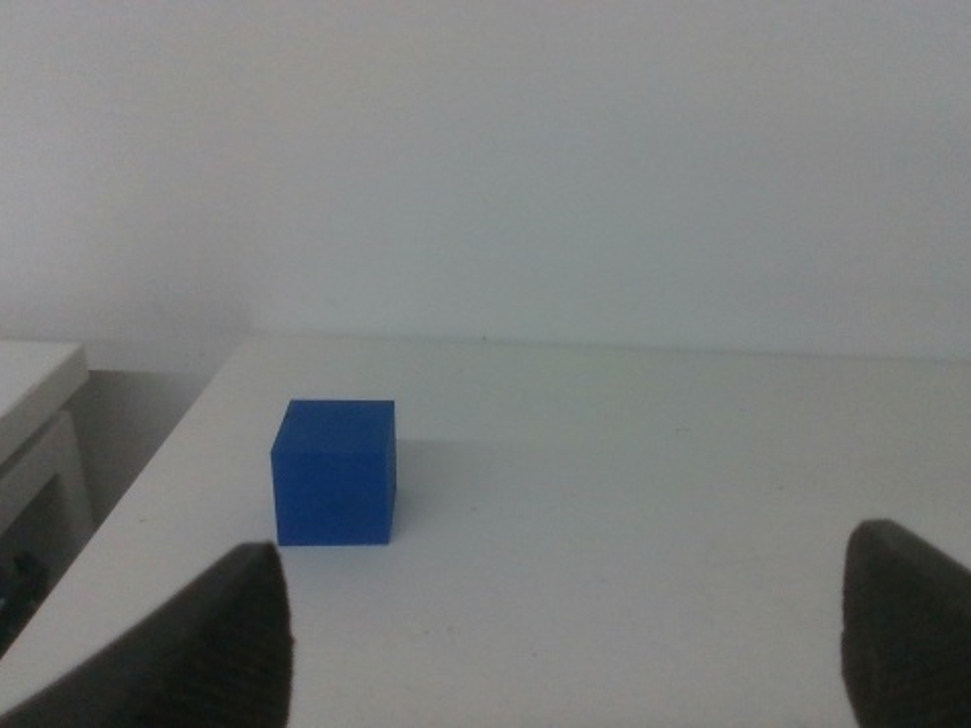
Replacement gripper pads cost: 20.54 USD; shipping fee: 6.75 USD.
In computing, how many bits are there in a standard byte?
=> Eight bits
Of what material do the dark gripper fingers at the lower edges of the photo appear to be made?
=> The gripper fingers appear to be made of dark plastic or rubber.
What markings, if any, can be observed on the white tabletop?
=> The tabletop bears a few small, dark specks on an otherwise plain surface.
How long is a straight line from the fingertips to the blue cube at (332, 472), in cm?
=> 31.7 centimeters
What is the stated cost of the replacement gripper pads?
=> 20.54 USD
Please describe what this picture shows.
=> The picture shows a blue cube resting on a white tabletop before a plain pale wall, with two dark gripper fingers visible in the foreground.
